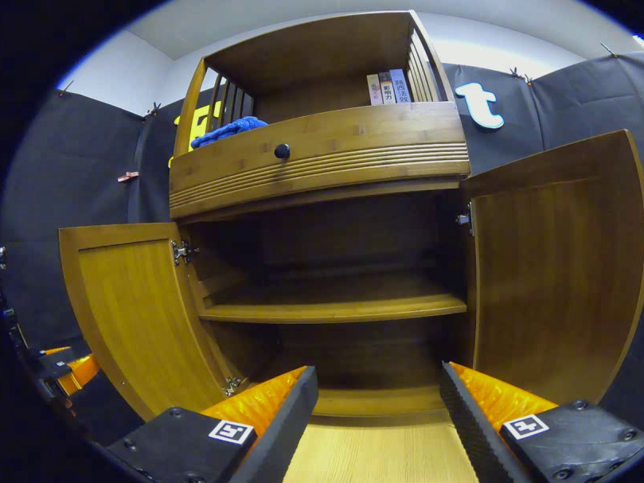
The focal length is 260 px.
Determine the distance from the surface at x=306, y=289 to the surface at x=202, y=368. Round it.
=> about 34 cm
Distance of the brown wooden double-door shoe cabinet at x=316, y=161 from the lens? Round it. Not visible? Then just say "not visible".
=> about 38 cm
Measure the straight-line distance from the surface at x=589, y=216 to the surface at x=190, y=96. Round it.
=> about 75 cm
